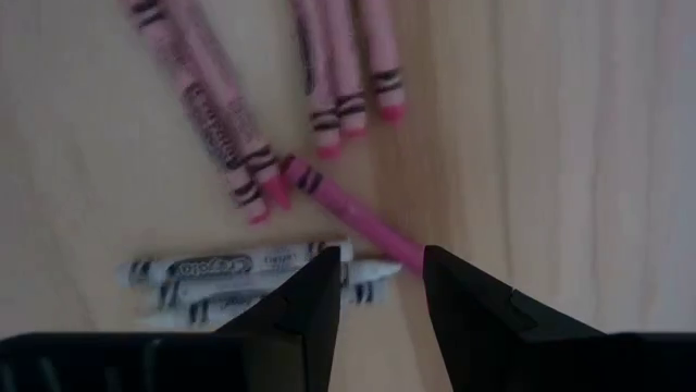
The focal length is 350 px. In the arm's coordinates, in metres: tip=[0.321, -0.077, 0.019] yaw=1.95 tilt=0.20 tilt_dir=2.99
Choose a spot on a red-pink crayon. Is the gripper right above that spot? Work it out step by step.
Red-pink crayon: pixel (349, 210)
Spot straight below the gripper: (375, 239)
Error right in the picture ~ -0.009 m
Error up in the picture ~ 0.010 m
Picture right, in the arm's axes = (cos(yaw), sin(yaw)) = (cos(1.95), sin(1.95)) = (-0.370, 0.929)
Picture up, in the arm's axes = (-sin(yaw), cos(yaw)) = (-0.929, -0.370)
Move = error right * picture right + error up * picture up = -0.009 * (-0.370, 0.929) + 0.010 * (-0.929, -0.370) = (-0.006, -0.012) m
Goal = tip + move = (0.321, -0.077) + (-0.006, -0.012) = (0.315, -0.089) m
Distance to move = sqrt((-0.006)**2 + (-0.012)**2) = 0.013 m
Lined up (within 0.02 m)? 0.013 < 0.02, so yes
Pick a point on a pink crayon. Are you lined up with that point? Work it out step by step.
Pink crayon: pixel (389, 92)
Spot straight below the gripper: (375, 239)
Error right in the picture ~ 0.004 m
Error up in the picture ~ 0.051 m
Picture right, in the arm's axes = (cos(yaw), sin(yaw)) = (cos(1.95), sin(1.95)) = (-0.370, 0.929)
Picture up, in the arm's axes = (-sin(yaw), cos(yaw)) = (-0.929, -0.370)
Move = error right * picture right + error up * picture up = 0.004 * (-0.370, 0.929) + 0.051 * (-0.929, -0.370) = (-0.049, -0.015) m
Goal = tip + move = (0.321, -0.077) + (-0.049, -0.015) = (0.272, -0.092) m
Distance to move = sqrt((-0.049)**2 + (-0.015)**2) = 0.051 m
Lined up (within 0.02 m)? 0.051 >= 0.02, so no
